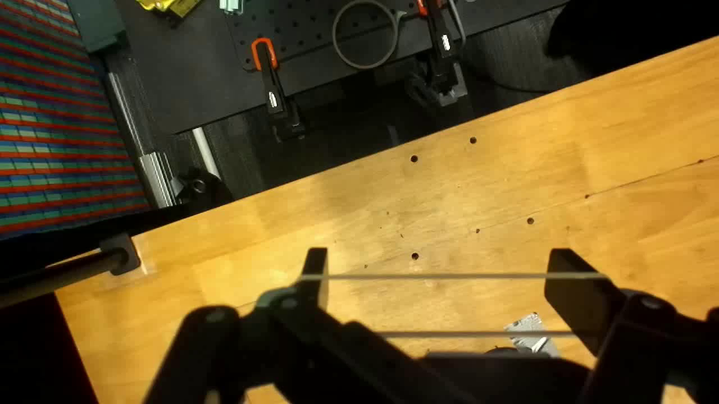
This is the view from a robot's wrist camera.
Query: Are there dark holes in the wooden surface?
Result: Yes, the wooden surface has several small dark holes.
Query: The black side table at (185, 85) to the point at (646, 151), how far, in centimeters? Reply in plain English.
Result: Just about 61.2 cm.
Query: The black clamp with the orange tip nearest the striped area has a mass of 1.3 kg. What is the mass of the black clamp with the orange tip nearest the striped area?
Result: Its mass is 1.3 kg.
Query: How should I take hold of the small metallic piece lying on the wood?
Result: Gently, by its edges.
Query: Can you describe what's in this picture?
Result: A black gripper is over a light wooden tabletop with a few dark holes, next to a black surface with black and orange clamps on it and a colourful striped area at the left.
